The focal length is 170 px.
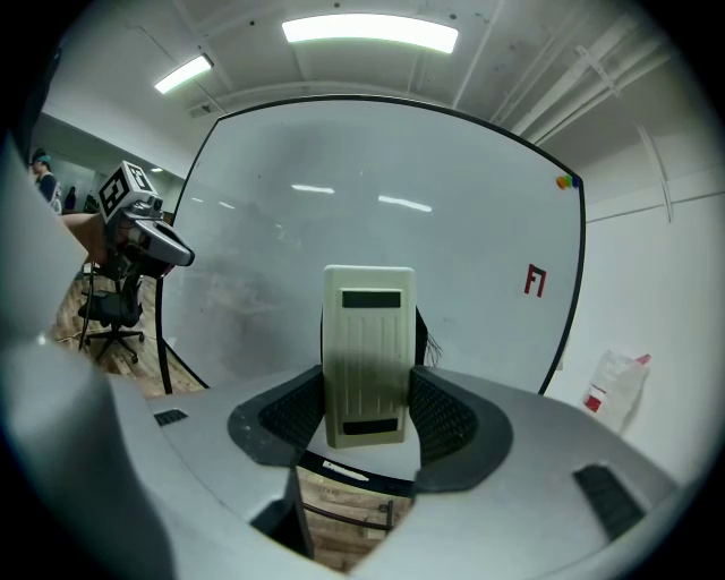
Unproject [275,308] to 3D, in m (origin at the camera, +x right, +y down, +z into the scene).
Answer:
(-0.180, 0.049, 0.324)

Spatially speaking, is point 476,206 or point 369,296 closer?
point 369,296

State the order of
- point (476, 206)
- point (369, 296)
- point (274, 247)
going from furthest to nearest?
point (274, 247) > point (476, 206) > point (369, 296)

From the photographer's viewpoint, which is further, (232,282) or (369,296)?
(232,282)

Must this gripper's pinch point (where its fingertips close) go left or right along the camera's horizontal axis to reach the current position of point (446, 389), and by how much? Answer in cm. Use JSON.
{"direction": "right", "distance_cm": 4.1}

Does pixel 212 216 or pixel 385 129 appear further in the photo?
pixel 212 216

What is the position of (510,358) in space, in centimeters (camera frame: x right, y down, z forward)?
(28.9, 14.7, 26.4)

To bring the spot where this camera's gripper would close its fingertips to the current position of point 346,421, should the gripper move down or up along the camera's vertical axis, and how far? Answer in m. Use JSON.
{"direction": "down", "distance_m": 0.029}

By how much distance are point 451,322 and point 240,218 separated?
0.501m

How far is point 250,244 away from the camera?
33.2cm

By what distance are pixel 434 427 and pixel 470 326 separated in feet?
0.880

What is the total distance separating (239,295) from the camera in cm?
33.7

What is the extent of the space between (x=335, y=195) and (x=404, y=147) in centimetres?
17.4

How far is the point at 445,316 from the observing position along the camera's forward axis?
0.283 metres

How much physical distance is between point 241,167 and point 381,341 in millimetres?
537

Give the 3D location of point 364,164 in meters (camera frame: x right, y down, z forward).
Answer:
(-0.001, -0.237, 0.301)

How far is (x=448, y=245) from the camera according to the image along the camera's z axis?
28.2 centimetres

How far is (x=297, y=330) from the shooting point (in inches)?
12.50

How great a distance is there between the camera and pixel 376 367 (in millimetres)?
88

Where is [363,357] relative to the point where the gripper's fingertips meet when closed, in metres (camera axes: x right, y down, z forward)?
(0.006, -0.013, -0.017)

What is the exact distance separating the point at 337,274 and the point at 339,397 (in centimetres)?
6.9

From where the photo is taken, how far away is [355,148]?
30.3cm

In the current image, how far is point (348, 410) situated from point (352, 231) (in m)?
0.276

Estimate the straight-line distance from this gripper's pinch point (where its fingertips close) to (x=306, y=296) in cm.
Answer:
23.4

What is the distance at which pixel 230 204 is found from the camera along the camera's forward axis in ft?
1.129

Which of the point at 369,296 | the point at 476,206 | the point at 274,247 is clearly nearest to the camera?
the point at 369,296

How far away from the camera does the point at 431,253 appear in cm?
28.6
